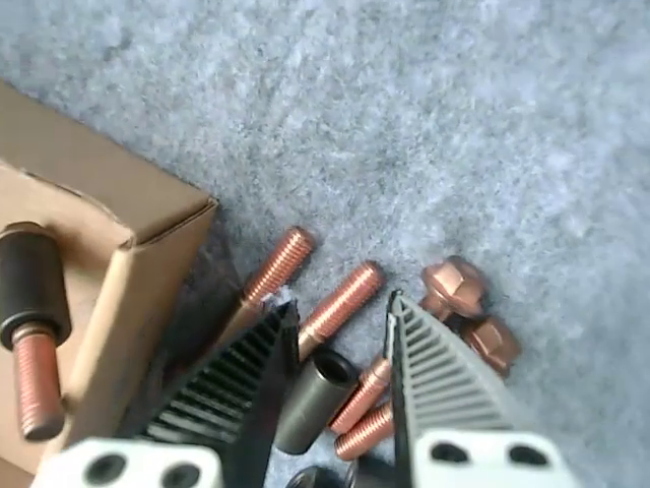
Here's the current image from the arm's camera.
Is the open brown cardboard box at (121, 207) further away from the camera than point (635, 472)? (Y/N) N
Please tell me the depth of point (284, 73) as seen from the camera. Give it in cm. 12.9 cm
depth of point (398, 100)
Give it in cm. 12.6 cm
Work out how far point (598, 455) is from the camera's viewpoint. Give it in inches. 6.1 in
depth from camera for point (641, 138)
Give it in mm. 121 mm
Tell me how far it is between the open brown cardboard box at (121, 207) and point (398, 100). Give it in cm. 7.7 cm
